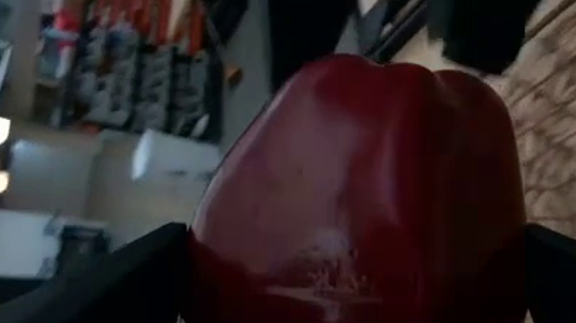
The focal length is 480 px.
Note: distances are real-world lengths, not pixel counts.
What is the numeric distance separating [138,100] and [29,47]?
1.669 meters

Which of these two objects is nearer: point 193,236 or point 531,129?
point 193,236

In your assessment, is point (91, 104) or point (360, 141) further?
point (91, 104)

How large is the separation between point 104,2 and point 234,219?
14.662 ft

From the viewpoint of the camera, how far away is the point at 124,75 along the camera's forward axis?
3.953 metres

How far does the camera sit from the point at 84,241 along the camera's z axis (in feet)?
16.031

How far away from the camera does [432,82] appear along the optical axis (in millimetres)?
90

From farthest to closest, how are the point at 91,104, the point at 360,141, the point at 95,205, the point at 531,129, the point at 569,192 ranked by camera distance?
1. the point at 95,205
2. the point at 91,104
3. the point at 531,129
4. the point at 569,192
5. the point at 360,141

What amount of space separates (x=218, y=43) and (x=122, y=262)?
4.377 meters

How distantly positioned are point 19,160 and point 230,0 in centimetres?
271.0

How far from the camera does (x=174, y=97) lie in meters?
4.047

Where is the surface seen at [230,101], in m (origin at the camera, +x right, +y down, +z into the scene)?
(-0.477, -0.500, 4.003)

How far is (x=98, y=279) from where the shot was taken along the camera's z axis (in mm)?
76

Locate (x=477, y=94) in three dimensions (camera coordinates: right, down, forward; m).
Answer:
(0.039, -0.014, 0.094)

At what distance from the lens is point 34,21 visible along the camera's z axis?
4.731 metres

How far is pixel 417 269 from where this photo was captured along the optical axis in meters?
0.077

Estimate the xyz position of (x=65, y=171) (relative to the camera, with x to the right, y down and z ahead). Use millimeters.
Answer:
(-2262, 105, 4947)

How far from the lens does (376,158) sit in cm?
8.2

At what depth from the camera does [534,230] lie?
97 mm

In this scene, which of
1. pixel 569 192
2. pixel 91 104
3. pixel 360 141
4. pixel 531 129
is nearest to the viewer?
pixel 360 141

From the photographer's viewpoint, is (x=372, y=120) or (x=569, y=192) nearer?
(x=372, y=120)

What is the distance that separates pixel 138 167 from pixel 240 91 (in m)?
1.003

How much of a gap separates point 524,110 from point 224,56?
13.268 feet
